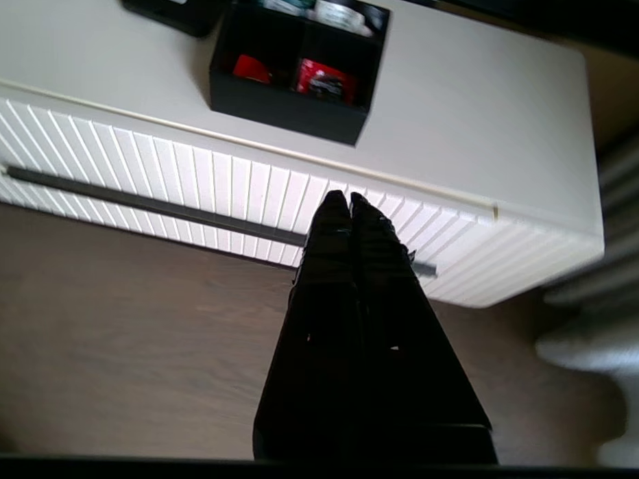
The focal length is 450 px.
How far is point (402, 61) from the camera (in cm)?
55.5
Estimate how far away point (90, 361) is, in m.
0.76
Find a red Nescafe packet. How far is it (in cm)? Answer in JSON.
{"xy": [324, 82], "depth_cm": 49.1}
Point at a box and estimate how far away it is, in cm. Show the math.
Position in the image: (279, 38)
Edge pixels: (280, 126), (307, 18)
Size in the image = sqrt((307 - 280)**2 + (126 - 18)**2) = 111 px
Actual size ~ 11.3 cm
Distance = focal length * actual size / size in the image = 450 * 11.3 / 111 = 45.8 cm
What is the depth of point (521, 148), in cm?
53.0
